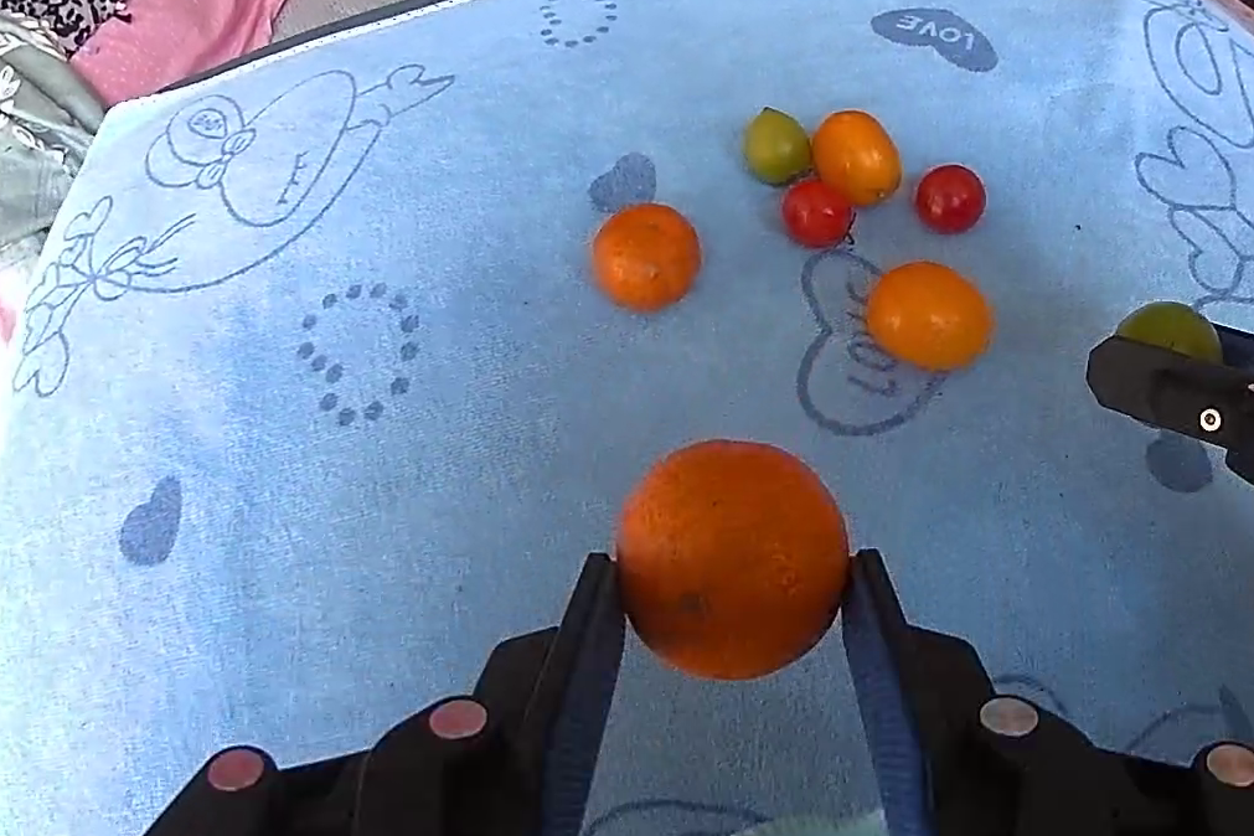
Q1. If the image centre were the origin and the x-axis pointed right, would the blue patterned towel at (330, 407)'s x value be positive or negative?
A1. Negative

Q2. Compared with the left side of the image, does the right side show more or less of the blue patterned towel at (330, 407)?
A2. Less

